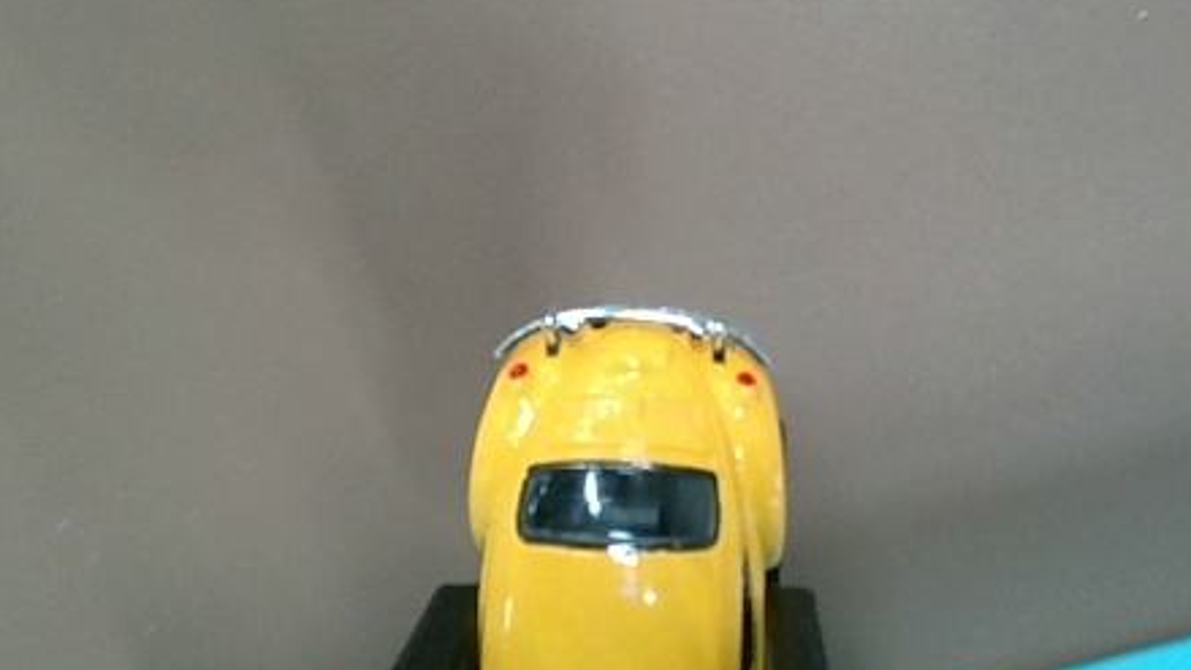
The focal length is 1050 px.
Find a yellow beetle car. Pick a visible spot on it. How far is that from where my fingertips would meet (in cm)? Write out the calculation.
Where the fingertips would meet: at (629, 649), depth ≈ 16.4 cm
Yellow beetle car: at (628, 508), depth ≈ 13.0 cm
Ahead = object depth - fingertip depth = 13.0 - 16.4 = -3.4 cm
Right of the fingertips ≈ 0.2 cm
Down from the fingertips ≈ -3.0 cm
Distance = sqrt(ahead^2 + right^2 + down^2) = sqrt((-3.4)^2 + 0.2^2 + (-3.0)^2) = 4.5 cm
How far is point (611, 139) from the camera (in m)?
0.261
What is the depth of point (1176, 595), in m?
0.271
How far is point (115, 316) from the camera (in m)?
0.271
